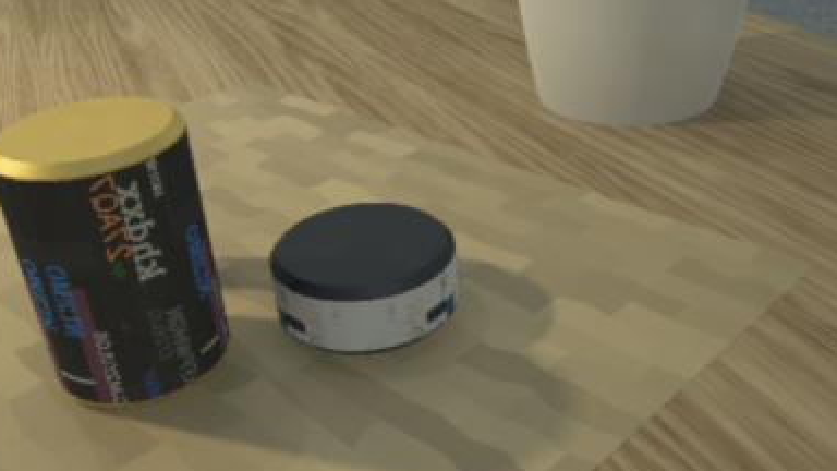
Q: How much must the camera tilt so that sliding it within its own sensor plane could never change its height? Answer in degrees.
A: 61
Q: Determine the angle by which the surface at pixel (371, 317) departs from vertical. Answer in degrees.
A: 0
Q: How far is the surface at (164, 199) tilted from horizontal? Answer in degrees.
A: 90
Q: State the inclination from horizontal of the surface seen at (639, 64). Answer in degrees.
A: 80
